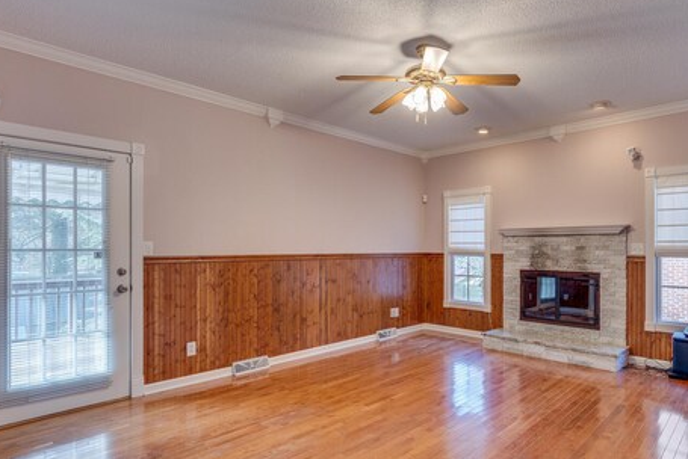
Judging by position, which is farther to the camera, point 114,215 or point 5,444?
point 114,215

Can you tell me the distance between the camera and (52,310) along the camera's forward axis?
3531 mm

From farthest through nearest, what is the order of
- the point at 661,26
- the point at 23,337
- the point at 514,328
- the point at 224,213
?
the point at 514,328, the point at 224,213, the point at 23,337, the point at 661,26

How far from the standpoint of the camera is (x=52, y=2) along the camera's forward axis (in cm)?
295

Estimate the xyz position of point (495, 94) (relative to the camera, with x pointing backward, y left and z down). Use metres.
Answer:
(-4.09, -1.44, -1.27)

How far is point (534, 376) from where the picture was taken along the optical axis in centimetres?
411

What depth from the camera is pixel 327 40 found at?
3.21 metres

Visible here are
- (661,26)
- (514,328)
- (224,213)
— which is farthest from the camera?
(514,328)

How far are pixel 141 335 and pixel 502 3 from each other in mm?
3747

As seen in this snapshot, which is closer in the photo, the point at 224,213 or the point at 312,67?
the point at 312,67

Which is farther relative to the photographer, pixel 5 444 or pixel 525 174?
pixel 525 174

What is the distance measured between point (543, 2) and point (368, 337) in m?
4.30

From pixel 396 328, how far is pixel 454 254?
4.47ft

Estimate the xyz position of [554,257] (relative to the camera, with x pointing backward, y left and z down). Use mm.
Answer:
(-5069, -2547, 339)

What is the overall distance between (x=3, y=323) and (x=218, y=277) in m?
1.61

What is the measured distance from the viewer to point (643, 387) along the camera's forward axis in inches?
144

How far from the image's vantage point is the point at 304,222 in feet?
17.0

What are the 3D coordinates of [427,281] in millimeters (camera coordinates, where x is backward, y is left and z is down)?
(-6571, -1283, 800)

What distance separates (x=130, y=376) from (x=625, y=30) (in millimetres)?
4617

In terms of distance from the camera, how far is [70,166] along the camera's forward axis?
3.67 metres

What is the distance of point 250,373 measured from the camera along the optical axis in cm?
450

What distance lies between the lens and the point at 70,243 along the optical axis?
11.9 feet

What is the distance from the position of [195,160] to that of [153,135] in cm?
41
